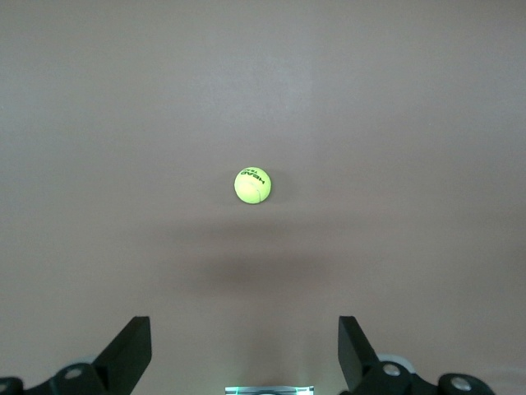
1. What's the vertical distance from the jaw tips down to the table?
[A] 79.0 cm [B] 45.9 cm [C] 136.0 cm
B
